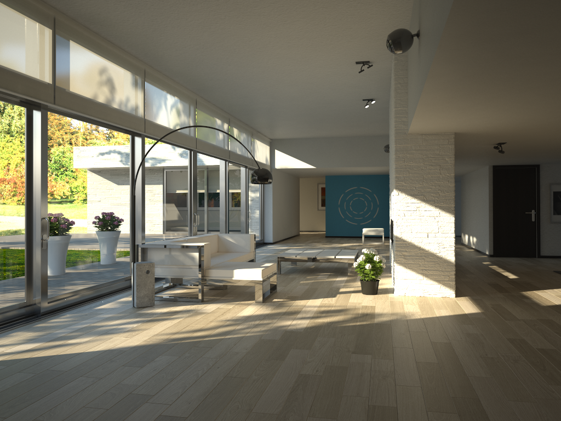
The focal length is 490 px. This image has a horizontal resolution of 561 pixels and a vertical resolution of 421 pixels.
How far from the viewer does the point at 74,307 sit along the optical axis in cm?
522

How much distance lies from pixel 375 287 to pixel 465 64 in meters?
3.46

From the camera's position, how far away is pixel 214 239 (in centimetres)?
747

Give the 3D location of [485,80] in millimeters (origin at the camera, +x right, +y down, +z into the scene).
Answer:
(1435, -865, 3407)

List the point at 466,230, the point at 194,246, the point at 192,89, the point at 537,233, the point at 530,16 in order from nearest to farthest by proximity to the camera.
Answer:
the point at 530,16 < the point at 194,246 < the point at 192,89 < the point at 537,233 < the point at 466,230

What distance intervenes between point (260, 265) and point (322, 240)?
9826 millimetres

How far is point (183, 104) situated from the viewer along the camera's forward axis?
7.95 meters

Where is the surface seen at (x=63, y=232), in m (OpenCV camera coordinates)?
(-2.32, 0.30, 5.20)

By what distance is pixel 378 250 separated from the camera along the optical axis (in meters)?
12.0

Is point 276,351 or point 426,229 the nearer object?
point 276,351

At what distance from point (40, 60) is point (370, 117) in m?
7.40

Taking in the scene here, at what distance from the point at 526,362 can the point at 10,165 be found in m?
4.64

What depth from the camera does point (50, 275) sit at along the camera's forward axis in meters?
4.99

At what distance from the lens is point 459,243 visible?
560 inches

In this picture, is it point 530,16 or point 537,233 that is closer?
point 530,16

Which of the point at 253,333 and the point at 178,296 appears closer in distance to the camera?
the point at 253,333

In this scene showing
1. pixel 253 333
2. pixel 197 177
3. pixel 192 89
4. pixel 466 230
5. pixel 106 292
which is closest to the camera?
pixel 253 333

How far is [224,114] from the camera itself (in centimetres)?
998

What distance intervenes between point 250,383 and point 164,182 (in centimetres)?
493

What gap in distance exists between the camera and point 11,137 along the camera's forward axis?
460cm

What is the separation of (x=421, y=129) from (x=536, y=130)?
1360 mm

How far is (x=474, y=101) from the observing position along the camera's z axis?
4.06m

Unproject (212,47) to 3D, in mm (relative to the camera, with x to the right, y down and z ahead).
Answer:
(-837, -1938, 6007)
